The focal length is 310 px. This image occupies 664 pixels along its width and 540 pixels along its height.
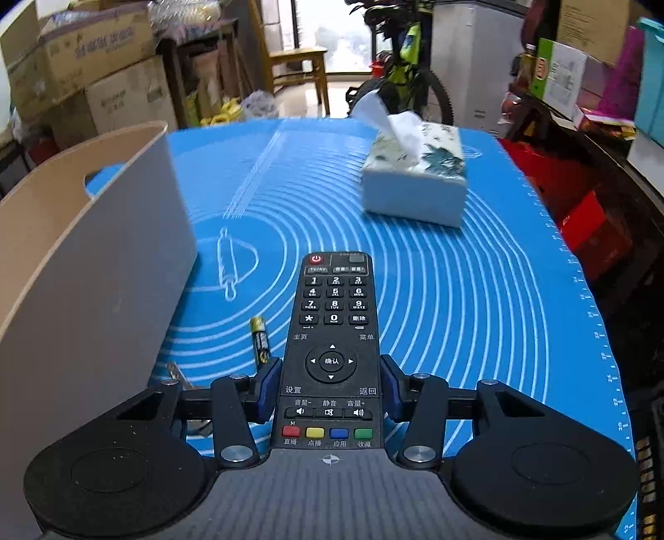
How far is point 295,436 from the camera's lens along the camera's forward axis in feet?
0.315

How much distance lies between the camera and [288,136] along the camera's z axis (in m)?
0.408

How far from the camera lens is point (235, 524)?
38 millimetres

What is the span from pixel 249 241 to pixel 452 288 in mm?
173

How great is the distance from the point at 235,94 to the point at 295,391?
6.270 feet

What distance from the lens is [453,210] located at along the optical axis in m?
0.246

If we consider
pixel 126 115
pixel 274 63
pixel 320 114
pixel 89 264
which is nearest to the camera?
pixel 89 264

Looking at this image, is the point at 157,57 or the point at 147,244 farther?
the point at 157,57

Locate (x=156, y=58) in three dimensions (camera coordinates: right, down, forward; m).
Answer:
(-0.621, -0.834, 0.734)

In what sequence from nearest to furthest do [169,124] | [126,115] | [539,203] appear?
[539,203]
[126,115]
[169,124]

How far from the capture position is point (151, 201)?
0.159 m

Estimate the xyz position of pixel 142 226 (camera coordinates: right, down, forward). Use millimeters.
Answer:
(-109, -38, 154)

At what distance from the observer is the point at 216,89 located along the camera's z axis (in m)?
1.273

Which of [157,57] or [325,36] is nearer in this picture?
[157,57]

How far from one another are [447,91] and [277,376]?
5.262 feet

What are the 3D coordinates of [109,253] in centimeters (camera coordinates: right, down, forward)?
(-11.0, -2.0, 12.5)

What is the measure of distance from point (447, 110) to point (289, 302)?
1287 mm

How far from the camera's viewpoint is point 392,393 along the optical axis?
0.099 metres

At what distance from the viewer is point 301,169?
339mm

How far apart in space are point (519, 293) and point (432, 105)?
141.1 cm

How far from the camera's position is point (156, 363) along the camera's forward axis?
187mm

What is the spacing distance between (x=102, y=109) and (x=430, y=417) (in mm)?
1040

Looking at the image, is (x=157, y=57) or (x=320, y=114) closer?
(x=157, y=57)
